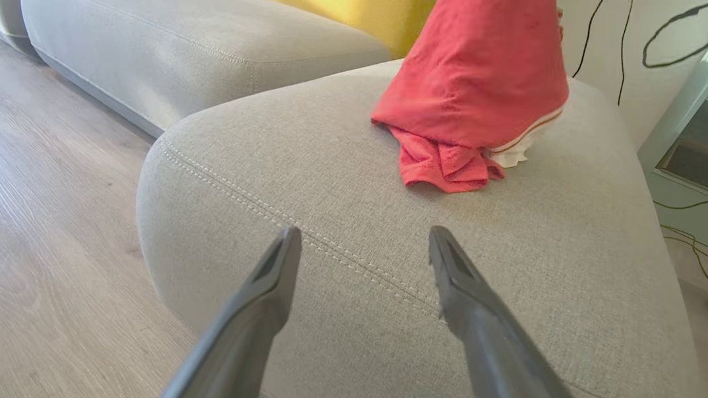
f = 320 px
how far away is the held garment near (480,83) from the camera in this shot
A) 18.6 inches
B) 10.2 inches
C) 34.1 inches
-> B
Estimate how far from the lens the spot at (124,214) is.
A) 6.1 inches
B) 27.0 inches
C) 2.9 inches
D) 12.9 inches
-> B
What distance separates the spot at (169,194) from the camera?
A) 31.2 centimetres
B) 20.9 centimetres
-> A
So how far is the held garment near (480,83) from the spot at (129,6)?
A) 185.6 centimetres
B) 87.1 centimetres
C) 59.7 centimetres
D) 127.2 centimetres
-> B
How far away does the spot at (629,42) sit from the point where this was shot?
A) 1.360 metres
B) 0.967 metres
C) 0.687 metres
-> B
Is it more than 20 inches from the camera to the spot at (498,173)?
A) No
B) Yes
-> A
